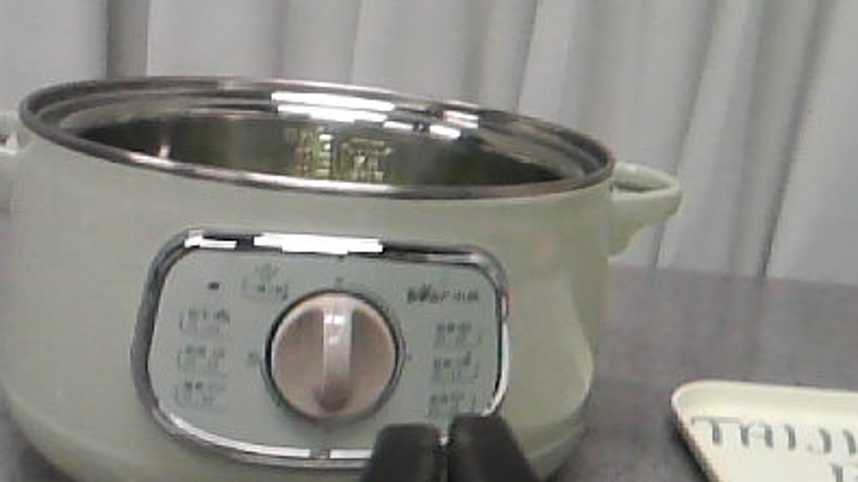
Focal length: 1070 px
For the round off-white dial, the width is 1.6 inches.
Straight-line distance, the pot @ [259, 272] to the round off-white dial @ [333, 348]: 1.3 inches.
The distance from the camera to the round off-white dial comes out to 12.7 inches.
